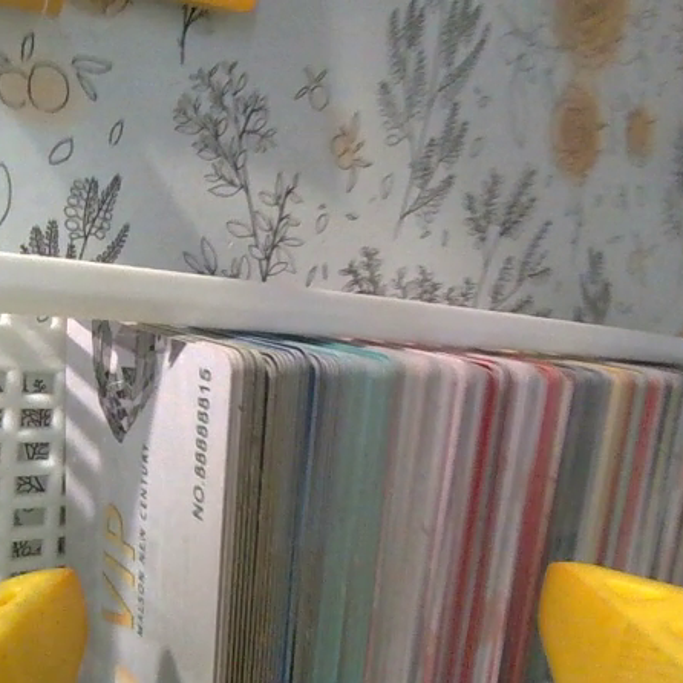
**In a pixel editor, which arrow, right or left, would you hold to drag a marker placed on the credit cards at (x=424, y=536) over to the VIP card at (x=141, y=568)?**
Left.

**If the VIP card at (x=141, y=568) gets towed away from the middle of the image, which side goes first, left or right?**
Left.

